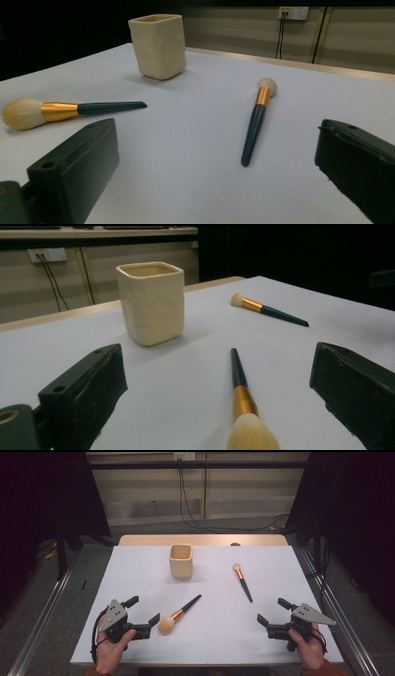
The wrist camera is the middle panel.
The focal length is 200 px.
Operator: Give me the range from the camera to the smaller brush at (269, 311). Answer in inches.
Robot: 16.6 inches
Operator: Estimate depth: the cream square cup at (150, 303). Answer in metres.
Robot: 0.273 metres
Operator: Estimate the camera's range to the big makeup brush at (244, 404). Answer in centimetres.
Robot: 19.3 centimetres
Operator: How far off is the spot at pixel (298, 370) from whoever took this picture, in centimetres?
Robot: 27.8 centimetres
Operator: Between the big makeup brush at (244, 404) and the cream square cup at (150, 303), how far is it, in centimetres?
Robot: 17.5 centimetres
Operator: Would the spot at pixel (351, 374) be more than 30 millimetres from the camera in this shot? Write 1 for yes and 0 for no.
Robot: 1
